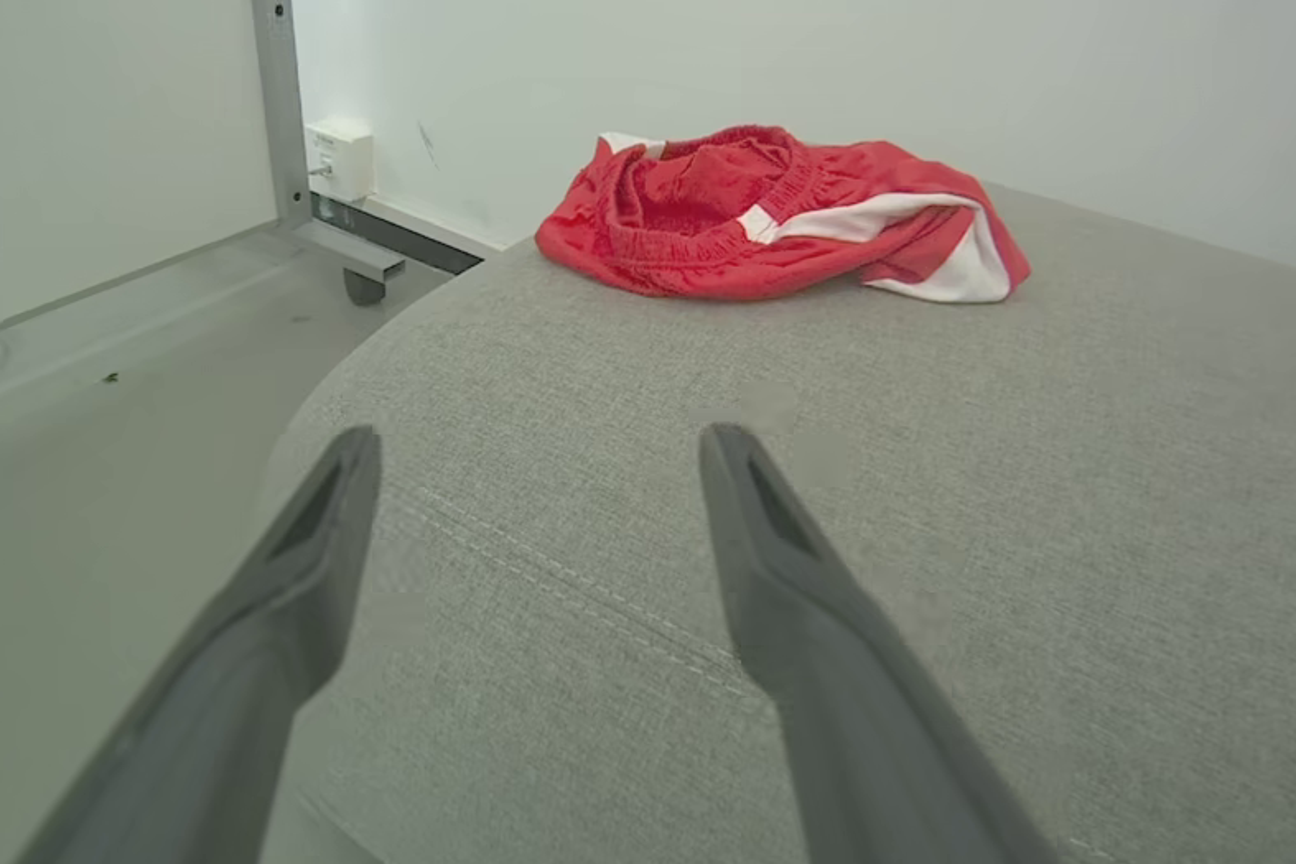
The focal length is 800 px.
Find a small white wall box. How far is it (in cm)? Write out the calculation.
Position in the image: (336, 145)
Opposite edges: (338, 117), (342, 199)
Size in the image = sqrt((342 - 338)^2 + (199 - 117)^2) = 82 px
Actual size: about 10.8 cm
Depth = focal length * actual size / size in the image = 800 * 10.8 / 82 = 105.4 cm
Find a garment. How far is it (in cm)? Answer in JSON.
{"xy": [731, 216], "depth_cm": 41.0}
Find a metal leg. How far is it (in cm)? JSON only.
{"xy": [366, 290], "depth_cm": 99.4}
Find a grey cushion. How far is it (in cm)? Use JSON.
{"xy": [1184, 479], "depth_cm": 27.8}
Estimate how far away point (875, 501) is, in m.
0.279
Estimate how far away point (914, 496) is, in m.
0.279
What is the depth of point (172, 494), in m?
0.693
